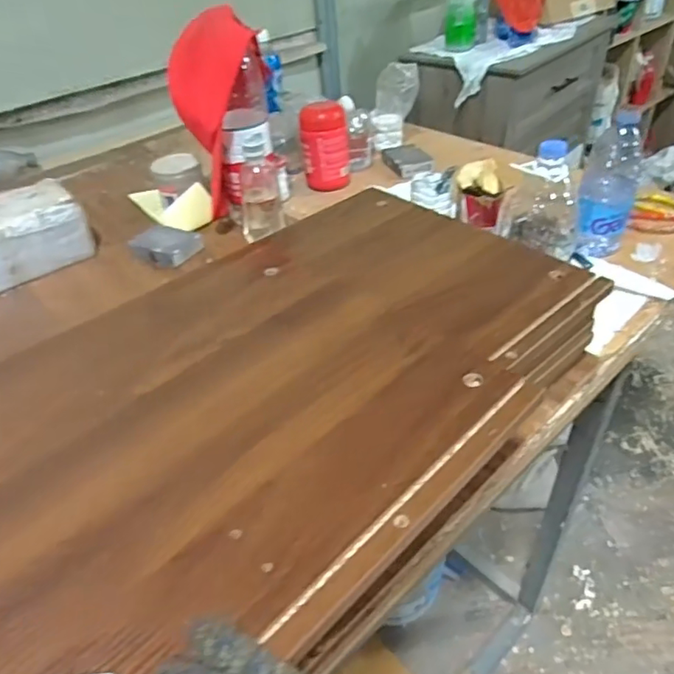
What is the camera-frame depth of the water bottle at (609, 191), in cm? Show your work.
Edge pixels: (628, 107), (590, 256)
Real size parallel to the image plane: about 20.9 cm
Apparent size = sqrt((628 - 590)^2 + (256 - 107)^2) = 154 px
Focal length: about 550 px
Distance from the camera = focal length * real size / apparent size = 550 * 20.9 / 154 = 74.6 cm
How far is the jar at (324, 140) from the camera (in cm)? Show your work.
Edge pixels: (319, 101), (333, 191)
Real size parallel to the image plane: about 16.6 cm
Apparent size = sqrt((333 - 319)^2 + (191 - 101)^2) = 91 px
Distance from the camera = focal length * real size / apparent size = 550 * 16.6 / 91 = 100.3 cm
